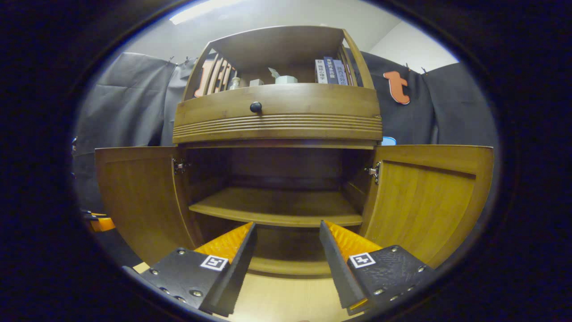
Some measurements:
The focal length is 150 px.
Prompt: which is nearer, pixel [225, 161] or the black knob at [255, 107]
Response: the black knob at [255, 107]

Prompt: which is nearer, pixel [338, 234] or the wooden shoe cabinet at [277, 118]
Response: pixel [338, 234]

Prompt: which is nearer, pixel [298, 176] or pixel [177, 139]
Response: pixel [177, 139]

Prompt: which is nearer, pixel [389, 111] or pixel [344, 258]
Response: pixel [344, 258]

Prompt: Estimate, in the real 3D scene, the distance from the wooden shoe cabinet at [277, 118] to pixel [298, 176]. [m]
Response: about 0.420 metres

